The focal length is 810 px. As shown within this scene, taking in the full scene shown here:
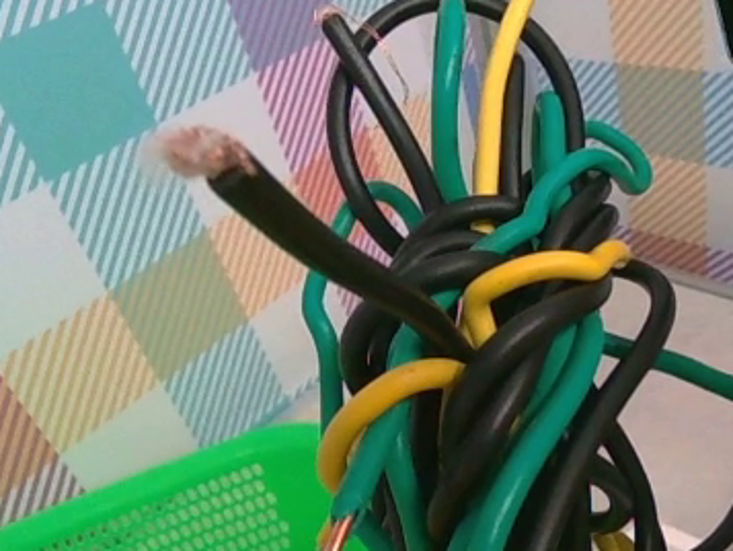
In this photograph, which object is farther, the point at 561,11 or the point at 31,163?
the point at 561,11

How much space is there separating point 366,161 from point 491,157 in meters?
0.636

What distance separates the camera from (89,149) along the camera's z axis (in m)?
0.567

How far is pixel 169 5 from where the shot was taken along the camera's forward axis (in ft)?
1.903

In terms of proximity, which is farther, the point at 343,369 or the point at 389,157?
the point at 389,157

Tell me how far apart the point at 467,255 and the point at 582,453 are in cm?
2.3

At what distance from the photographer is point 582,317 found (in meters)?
0.081

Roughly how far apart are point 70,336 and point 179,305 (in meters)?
0.083

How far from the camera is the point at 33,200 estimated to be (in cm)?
55.2

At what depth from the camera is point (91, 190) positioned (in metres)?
0.574

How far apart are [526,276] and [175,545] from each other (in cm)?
51.0

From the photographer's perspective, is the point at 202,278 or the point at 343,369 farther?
the point at 202,278

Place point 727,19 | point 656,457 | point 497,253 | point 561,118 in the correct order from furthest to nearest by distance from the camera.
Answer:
point 656,457
point 727,19
point 561,118
point 497,253

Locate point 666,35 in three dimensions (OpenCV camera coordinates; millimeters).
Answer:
(253, -203, 667)

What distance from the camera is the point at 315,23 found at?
0.663 metres

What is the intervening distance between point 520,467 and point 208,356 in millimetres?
613

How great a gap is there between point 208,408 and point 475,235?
2.014 ft

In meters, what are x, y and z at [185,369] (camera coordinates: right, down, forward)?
(-0.141, 0.074, 0.655)

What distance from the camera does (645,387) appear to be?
597mm

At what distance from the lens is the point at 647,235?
79.4cm

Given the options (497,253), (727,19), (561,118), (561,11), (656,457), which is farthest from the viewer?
(561,11)

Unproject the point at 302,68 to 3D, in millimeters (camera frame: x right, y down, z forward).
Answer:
(-49, -164, 664)

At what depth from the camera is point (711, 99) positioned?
664mm
